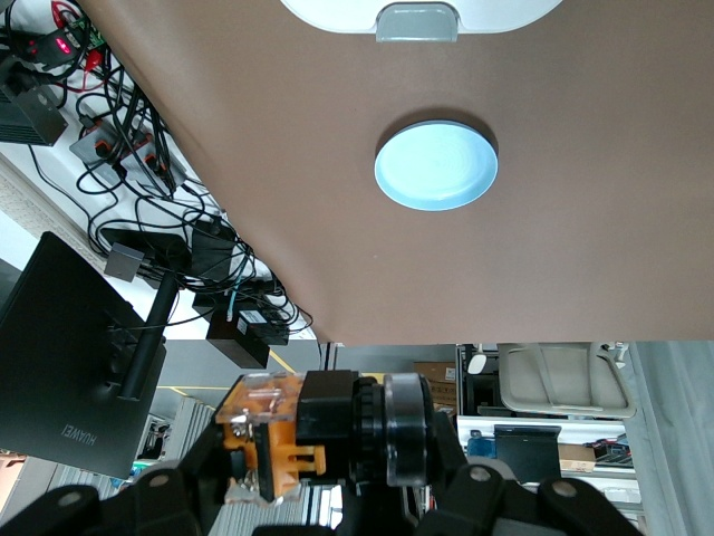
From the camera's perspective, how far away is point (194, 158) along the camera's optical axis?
2.336 ft

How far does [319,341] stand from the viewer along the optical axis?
1364 millimetres

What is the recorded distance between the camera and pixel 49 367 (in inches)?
28.71

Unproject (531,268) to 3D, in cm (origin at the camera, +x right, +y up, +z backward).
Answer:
(36.4, 0.3, -91.0)

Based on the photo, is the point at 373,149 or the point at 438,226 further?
the point at 438,226

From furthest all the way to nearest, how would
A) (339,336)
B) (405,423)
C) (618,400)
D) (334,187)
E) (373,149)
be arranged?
(618,400) > (339,336) > (334,187) > (373,149) > (405,423)

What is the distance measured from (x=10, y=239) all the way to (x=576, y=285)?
1245mm

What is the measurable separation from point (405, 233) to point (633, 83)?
0.433 m

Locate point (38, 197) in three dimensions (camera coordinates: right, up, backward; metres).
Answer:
(-0.630, 0.143, -0.839)

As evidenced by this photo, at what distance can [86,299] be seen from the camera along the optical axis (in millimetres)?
805

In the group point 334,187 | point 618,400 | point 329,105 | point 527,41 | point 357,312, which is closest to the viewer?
point 527,41

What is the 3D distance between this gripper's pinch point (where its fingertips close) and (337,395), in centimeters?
3.6

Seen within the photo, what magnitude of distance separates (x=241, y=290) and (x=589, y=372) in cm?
133.2

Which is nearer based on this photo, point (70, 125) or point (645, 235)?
point (70, 125)

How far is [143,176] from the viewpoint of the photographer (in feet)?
2.379

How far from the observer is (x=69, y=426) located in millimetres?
778

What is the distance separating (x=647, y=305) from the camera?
3.290 feet

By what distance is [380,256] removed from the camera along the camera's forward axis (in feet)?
3.024

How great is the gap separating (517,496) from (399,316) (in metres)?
1.062

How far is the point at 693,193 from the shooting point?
685mm

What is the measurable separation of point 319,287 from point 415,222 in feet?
1.147

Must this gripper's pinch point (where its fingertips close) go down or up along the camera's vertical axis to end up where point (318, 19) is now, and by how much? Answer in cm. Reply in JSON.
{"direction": "up", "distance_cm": 26.2}

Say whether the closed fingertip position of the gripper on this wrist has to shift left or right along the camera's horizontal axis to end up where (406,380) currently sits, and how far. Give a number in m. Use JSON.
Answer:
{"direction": "right", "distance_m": 0.026}

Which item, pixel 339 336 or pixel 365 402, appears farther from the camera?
pixel 339 336

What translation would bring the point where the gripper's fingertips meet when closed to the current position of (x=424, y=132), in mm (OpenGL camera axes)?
(104, 258, -457)

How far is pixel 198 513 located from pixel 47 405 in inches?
31.45

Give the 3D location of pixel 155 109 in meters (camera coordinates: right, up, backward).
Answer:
(-0.304, 0.239, -0.640)
